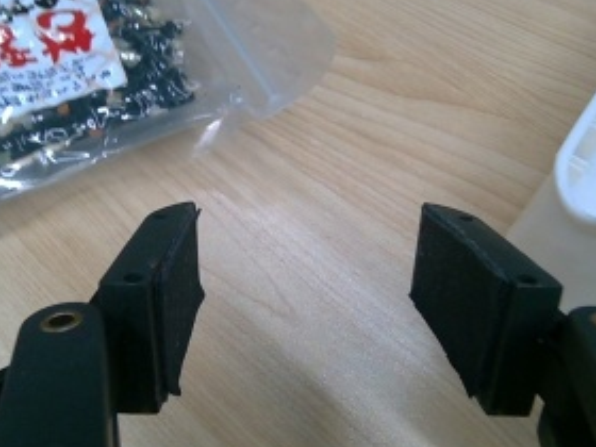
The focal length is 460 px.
Tell me the distance from the viewpoint to pixel x=47, y=126. -> Approximately 16.0 centimeters.
Depth to pixel x=245, y=226, please. -> Roughly 16.5 centimeters.
Not the pixel distance, the real one: how far is pixel x=147, y=352 from pixel x=465, y=201? -> Around 14.3 centimeters, point to point.
